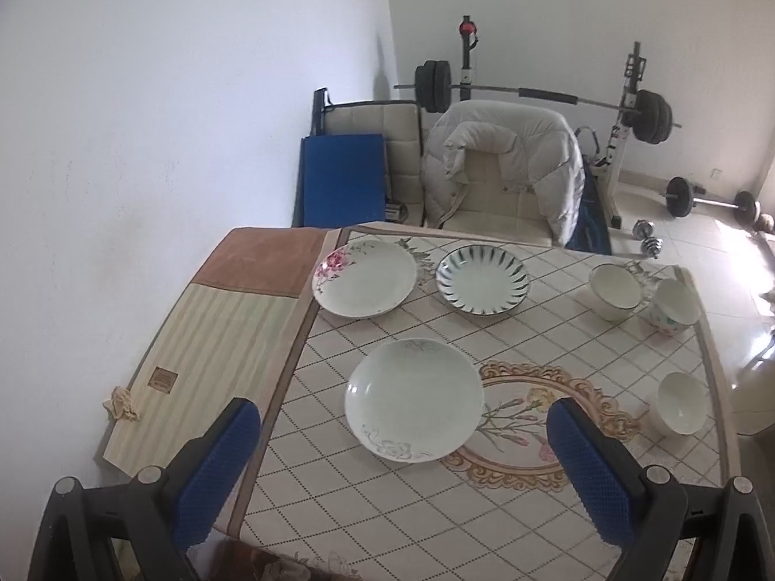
The physical width of the black-striped plate at 480,278 comes out to 186 mm.
The breadth of the white plate at 414,397 is about 214 mm.
The z-distance from the camera to the plain white bowl at 681,408 is 443 mm.
Comparing how far the black-striped plate at 480,278 and the white plate at 414,397 are from the camera, the farther is the black-striped plate.
